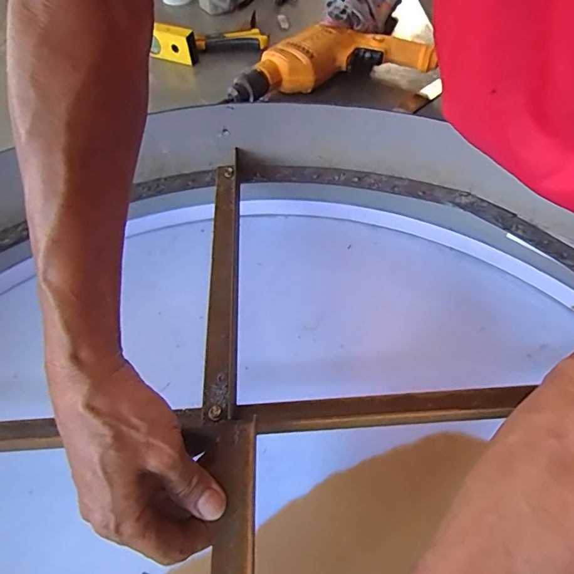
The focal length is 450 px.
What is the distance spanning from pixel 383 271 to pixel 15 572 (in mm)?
436

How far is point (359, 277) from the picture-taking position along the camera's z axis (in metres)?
0.502

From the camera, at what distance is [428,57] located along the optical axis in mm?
660

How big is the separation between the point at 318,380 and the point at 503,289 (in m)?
0.224

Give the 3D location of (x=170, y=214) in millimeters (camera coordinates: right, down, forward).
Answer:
(-139, -87, 535)

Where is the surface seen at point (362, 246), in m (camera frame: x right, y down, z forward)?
(0.088, -0.047, 0.523)

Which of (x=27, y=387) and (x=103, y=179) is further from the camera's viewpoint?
(x=27, y=387)

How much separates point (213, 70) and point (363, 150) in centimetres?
41.0

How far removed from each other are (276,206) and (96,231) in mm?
314

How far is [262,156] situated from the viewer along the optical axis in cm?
48.3

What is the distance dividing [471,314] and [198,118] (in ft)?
1.129

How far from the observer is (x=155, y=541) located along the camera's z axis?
0.822 feet

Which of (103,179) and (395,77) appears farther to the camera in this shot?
(395,77)

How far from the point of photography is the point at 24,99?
23.2cm

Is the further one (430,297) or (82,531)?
(430,297)

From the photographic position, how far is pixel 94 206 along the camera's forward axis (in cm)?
25.1

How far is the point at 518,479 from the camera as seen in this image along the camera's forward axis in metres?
0.248

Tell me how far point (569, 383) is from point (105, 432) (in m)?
0.264

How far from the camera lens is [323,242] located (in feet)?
1.727

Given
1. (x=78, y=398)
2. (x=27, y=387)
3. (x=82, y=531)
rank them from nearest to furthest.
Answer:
(x=78, y=398)
(x=82, y=531)
(x=27, y=387)

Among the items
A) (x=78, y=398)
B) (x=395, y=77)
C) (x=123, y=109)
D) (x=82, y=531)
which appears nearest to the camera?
(x=78, y=398)

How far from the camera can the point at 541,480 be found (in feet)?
0.794

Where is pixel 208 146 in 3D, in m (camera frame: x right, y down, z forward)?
(-0.083, -0.148, 0.469)
